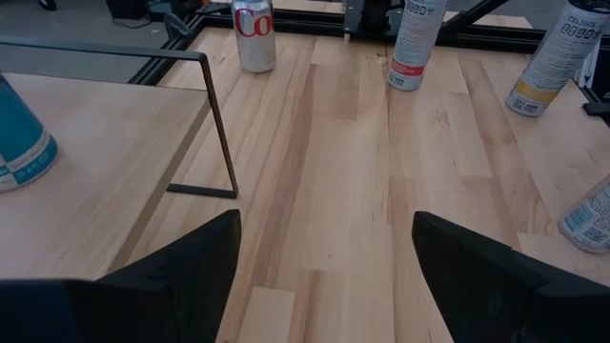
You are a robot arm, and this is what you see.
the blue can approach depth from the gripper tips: 0.084m.
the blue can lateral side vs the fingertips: Left.
